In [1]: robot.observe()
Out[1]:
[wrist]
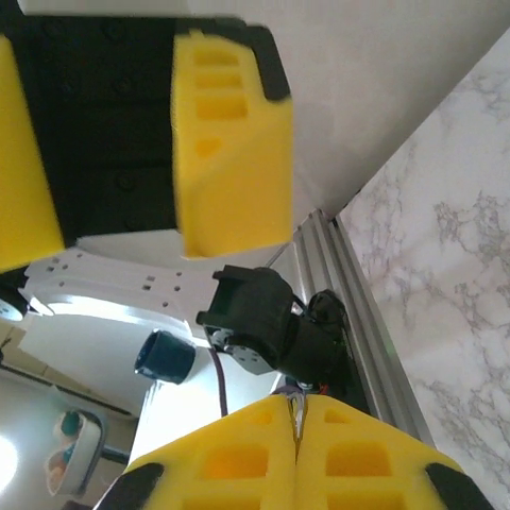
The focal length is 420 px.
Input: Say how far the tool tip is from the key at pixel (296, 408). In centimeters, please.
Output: 1
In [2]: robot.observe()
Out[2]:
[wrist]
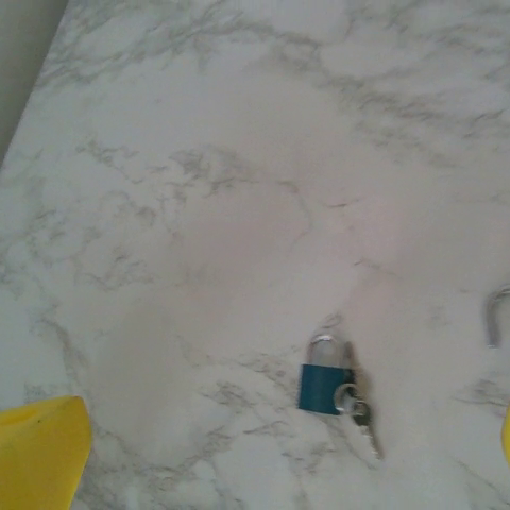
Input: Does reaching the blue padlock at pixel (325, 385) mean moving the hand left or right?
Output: right
